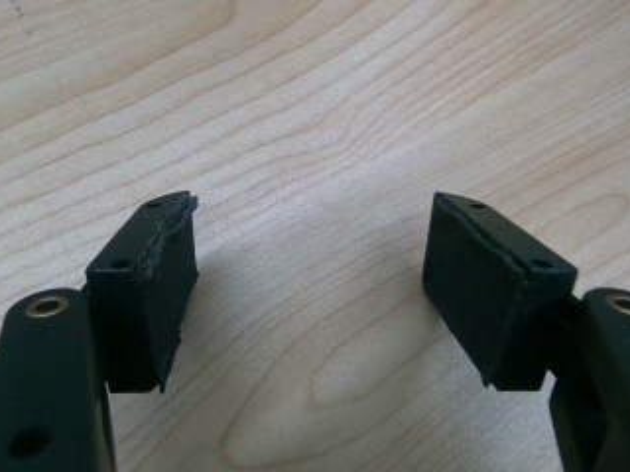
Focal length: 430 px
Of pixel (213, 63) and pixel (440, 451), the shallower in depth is pixel (440, 451).
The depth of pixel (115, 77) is 13.0 cm.
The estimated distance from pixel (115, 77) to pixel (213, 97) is 3.3 cm.
